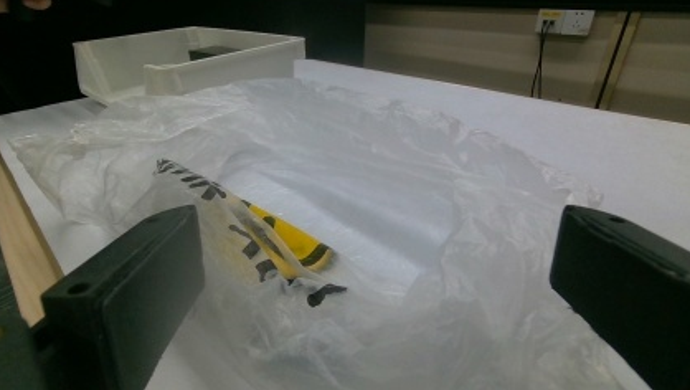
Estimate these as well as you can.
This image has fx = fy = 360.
The range from the camera to pixel (616, 341) is 7.5 centimetres.
Along the camera's viewing axis, pixel (152, 273) is 6.6 centimetres out.
In this image, the depth of pixel (573, 152) is roughly 33.0 centimetres.
Pixel (326, 17) sits 133.5 centimetres from the camera.
Comparing how far pixel (111, 78) and pixel (434, 53) are from the camera, the nearer is pixel (111, 78).
The distance between the lens and pixel (233, 174) is 30.9 centimetres.
